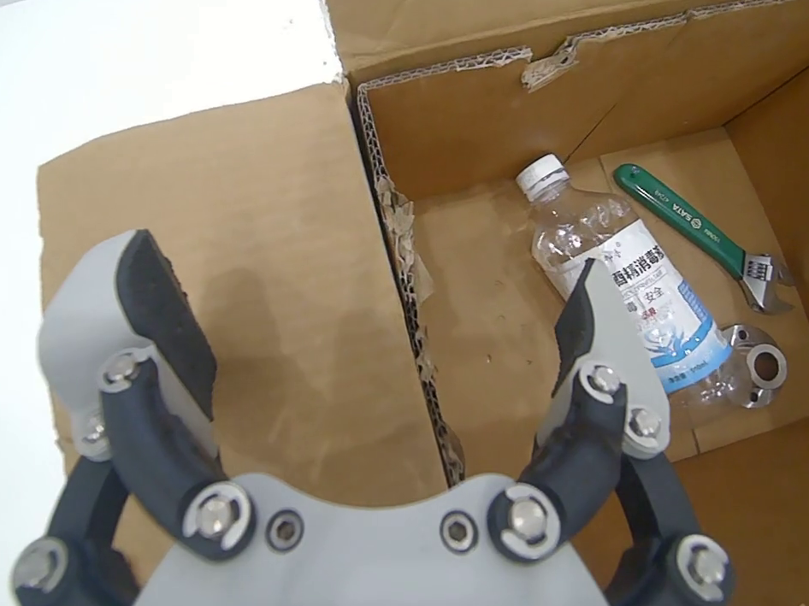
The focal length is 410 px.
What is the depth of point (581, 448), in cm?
7.3
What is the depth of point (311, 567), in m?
0.055
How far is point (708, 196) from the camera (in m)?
0.304
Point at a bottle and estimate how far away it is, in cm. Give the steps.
Location: (579, 225)
Edge pixels: (533, 163), (708, 404)
Apparent size = √((708 - 533)² + (404 - 163)²) = 298 px
True size ≈ 19.3 cm
Distance = focal length × true size / apparent size = 410 × 19.3 / 298 = 26.6 cm
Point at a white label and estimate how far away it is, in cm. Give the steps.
Location: (685, 344)
Edge pixels: (594, 248), (693, 382)
Apparent size = √((693 - 594)² + (382 - 248)²) = 167 px
True size ≈ 8.9 cm
Distance = focal length × true size / apparent size = 410 × 8.9 / 167 = 21.9 cm
